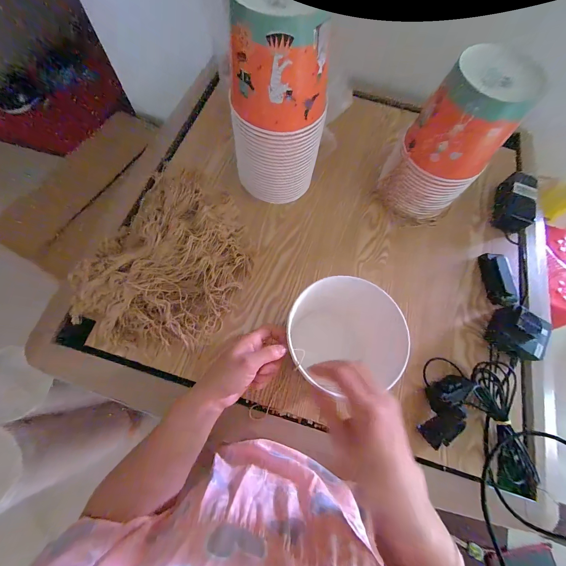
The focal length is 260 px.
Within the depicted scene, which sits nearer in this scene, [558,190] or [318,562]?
[318,562]

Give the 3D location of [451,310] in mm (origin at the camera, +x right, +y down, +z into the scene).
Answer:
(323, 53, 499)

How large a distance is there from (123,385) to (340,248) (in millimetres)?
726

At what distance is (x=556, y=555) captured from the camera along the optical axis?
0.680 m

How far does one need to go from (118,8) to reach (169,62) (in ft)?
0.474

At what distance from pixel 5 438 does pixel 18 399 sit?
80mm

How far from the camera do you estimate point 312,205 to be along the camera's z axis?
57.1cm

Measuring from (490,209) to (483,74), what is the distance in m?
0.303

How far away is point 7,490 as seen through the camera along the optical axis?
1.838 ft

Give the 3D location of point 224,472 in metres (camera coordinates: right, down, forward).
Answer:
(-0.083, 0.268, 0.368)

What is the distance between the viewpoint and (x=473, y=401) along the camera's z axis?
0.445 metres

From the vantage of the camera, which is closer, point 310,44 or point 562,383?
point 310,44

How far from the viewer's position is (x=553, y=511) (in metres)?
0.411

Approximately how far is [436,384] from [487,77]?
481 mm

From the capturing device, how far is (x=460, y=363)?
0.470 m

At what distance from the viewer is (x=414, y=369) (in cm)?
46.3

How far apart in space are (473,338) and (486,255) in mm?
191

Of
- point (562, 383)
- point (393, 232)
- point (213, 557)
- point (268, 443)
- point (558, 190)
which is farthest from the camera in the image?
point (562, 383)

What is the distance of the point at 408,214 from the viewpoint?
0.540 m

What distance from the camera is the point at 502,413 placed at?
42.4 centimetres

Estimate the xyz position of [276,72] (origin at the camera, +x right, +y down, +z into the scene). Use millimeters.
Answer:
(-9, -270, 333)

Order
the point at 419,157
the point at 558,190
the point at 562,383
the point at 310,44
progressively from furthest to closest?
1. the point at 562,383
2. the point at 558,190
3. the point at 419,157
4. the point at 310,44

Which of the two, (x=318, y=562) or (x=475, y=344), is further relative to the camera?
(x=475, y=344)
